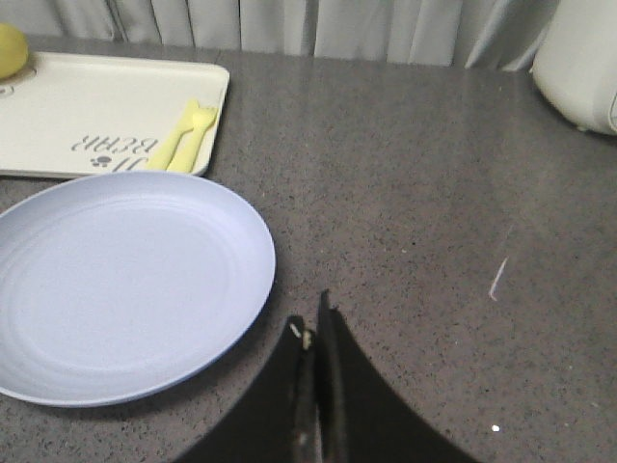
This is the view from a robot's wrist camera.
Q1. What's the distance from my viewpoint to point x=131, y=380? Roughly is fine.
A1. Approximately 307 mm.

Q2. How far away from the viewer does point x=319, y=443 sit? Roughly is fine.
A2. Approximately 209 mm.

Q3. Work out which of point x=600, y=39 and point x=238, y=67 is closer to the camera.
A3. Point x=600, y=39.

